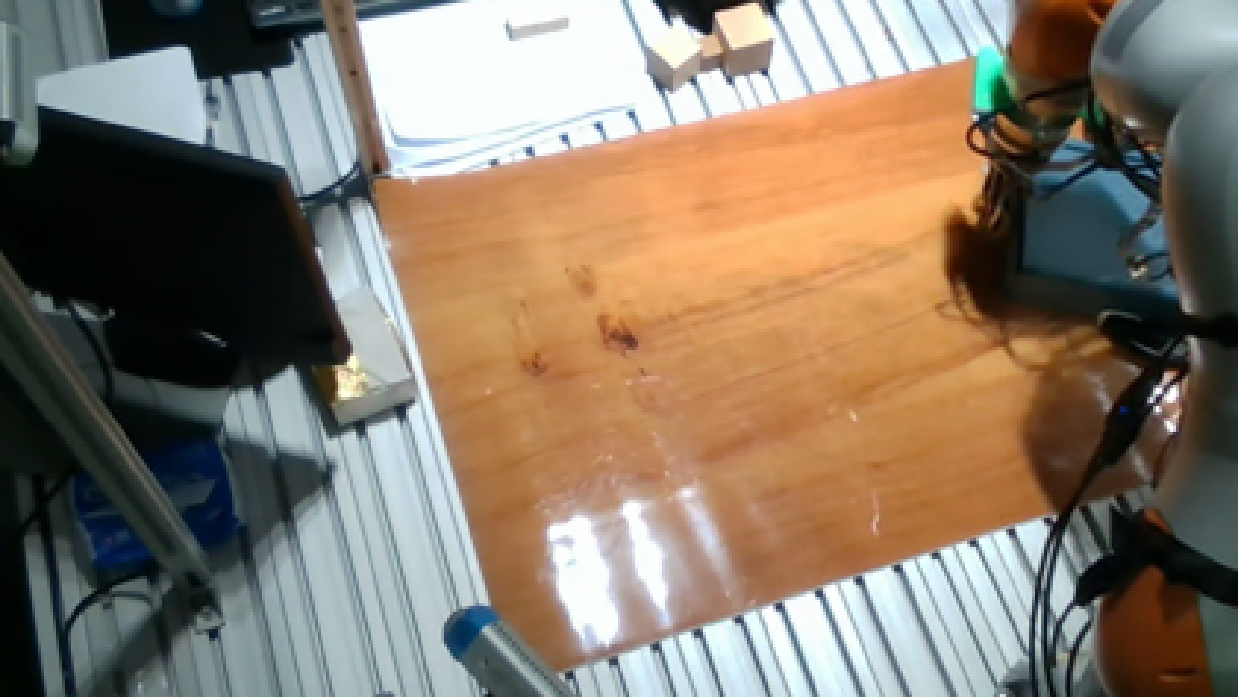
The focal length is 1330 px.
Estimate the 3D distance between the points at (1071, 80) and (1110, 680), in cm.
58.0
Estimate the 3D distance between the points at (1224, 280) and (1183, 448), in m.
0.146
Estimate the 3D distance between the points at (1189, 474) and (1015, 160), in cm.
55.2
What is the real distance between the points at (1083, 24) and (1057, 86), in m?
0.100
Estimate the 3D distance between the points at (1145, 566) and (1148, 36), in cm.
40.3
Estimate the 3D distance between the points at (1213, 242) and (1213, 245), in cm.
0.2
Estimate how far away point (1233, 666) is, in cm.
94.9
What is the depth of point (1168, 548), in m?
0.962
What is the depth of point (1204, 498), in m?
0.948
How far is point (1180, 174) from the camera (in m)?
0.886
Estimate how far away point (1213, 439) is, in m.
0.945
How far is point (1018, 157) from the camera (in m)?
1.421
